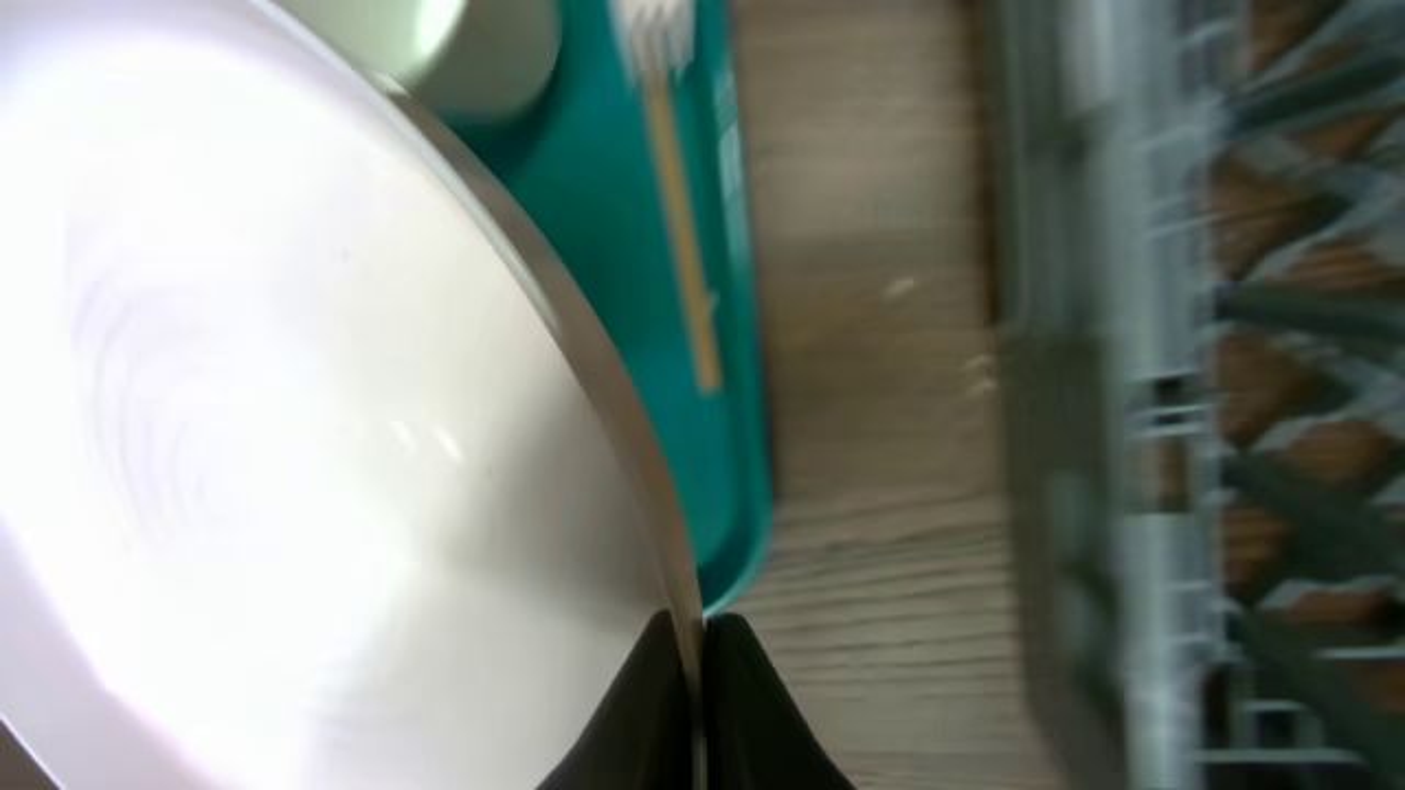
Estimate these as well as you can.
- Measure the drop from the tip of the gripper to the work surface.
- Around 17.4 cm.
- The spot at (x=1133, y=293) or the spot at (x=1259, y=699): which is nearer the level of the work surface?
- The spot at (x=1259, y=699).
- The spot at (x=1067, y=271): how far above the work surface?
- Around 6.3 cm.
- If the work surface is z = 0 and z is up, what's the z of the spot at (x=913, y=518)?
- Around 0.0 cm.
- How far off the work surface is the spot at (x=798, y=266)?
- Around 0.0 cm.
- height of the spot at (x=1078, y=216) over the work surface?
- Around 6.4 cm.
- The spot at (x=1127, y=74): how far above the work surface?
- Around 10.2 cm.
